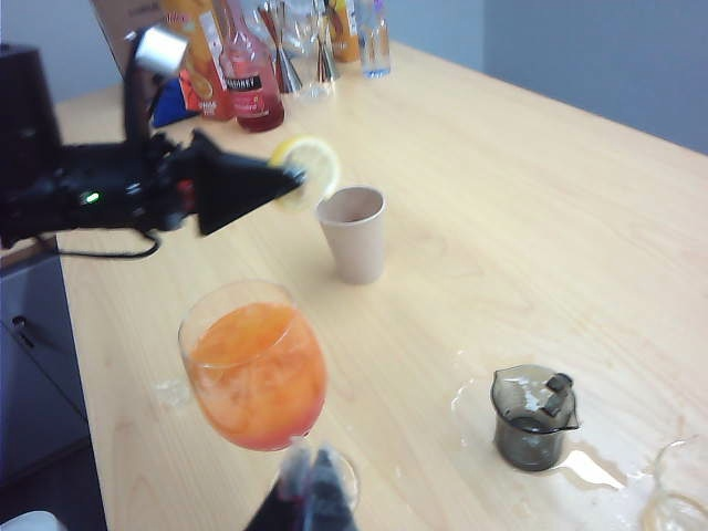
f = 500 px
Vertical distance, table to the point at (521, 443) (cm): 3
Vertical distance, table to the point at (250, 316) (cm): 19
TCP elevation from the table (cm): 30
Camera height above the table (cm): 39
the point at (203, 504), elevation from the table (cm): 0
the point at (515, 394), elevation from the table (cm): 5
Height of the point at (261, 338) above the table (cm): 18
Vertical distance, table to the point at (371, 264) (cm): 3
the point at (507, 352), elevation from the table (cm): 0
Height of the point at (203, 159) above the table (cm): 24
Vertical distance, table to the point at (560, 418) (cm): 5
